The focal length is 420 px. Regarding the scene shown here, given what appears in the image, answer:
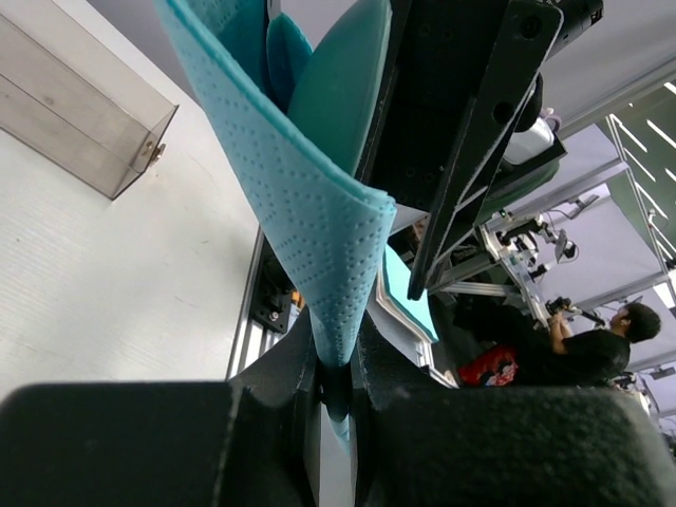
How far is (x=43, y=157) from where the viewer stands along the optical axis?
1.544 ft

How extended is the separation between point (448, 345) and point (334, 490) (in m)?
2.903

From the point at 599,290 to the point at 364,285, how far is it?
13.979ft

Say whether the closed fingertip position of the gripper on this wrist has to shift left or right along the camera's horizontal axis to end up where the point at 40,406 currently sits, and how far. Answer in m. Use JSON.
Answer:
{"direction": "left", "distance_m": 0.022}

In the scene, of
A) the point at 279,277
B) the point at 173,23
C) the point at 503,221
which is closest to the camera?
the point at 173,23

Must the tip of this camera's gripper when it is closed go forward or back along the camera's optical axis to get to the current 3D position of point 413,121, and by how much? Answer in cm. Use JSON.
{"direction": "forward", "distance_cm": 4.4}

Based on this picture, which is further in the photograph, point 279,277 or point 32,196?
point 279,277

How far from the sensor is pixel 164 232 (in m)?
0.558

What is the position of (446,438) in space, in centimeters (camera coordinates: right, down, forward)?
(1.0, 1.4, 3.3)

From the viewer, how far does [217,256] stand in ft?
2.027

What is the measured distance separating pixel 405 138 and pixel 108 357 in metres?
0.369

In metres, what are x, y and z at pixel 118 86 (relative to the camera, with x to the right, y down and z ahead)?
(-0.279, -0.244, 0.585)

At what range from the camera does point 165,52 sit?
735 millimetres

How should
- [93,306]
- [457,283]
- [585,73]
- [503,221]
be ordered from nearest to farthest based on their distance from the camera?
1. [93,306]
2. [585,73]
3. [503,221]
4. [457,283]

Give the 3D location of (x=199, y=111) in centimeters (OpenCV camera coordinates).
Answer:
(-21.9, -26.9, 75.3)

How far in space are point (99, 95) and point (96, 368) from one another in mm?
371

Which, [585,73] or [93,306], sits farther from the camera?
[585,73]

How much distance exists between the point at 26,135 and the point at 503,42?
0.496 metres

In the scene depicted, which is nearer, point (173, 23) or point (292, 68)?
point (173, 23)

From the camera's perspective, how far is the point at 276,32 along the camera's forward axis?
0.082 m

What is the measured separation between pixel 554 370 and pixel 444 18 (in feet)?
10.265

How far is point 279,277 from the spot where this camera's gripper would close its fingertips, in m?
0.523

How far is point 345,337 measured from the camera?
0.097m

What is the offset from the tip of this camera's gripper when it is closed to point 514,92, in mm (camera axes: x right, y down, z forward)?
(76, -82, 9)

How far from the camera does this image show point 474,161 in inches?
6.59

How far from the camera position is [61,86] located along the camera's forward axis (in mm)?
530

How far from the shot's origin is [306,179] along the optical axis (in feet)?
0.219
